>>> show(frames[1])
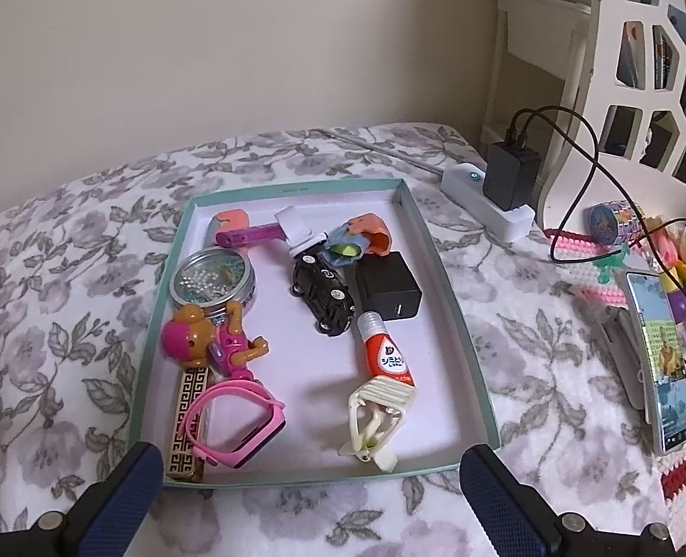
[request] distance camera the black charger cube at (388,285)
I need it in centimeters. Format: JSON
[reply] {"result_cm": 26.8}
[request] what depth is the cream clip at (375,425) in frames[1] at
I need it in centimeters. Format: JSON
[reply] {"result_cm": 18.7}
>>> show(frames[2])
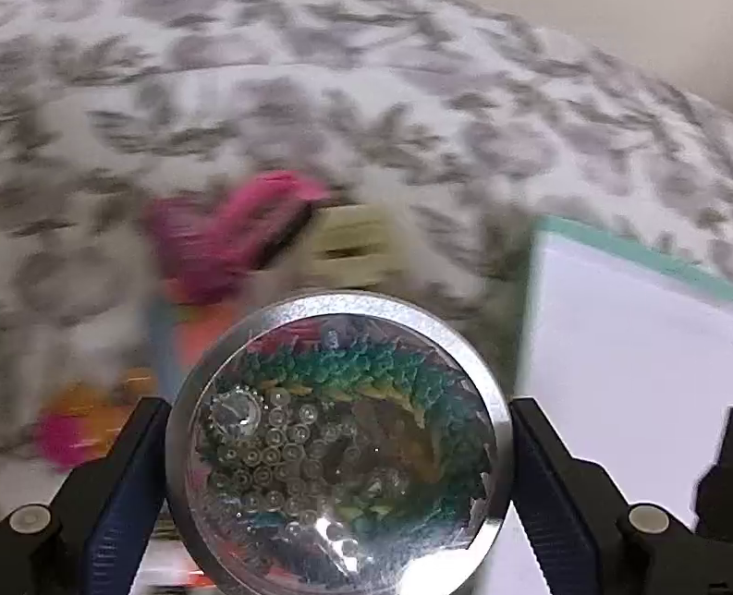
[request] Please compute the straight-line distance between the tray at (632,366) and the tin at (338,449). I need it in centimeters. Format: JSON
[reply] {"result_cm": 27.6}
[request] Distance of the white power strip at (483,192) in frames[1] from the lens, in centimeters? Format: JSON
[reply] {"result_cm": 37.0}
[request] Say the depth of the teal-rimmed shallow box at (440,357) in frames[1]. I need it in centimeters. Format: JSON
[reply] {"result_cm": 25.9}
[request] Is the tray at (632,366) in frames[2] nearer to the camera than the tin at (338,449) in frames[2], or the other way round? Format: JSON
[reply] {"result": "tin"}
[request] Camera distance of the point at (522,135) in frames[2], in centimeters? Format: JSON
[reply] {"result_cm": 37.9}
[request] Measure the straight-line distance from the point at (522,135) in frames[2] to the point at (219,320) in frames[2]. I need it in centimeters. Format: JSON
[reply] {"result_cm": 24.6}
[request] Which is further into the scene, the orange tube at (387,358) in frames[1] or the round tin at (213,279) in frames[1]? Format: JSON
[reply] {"result": "round tin"}
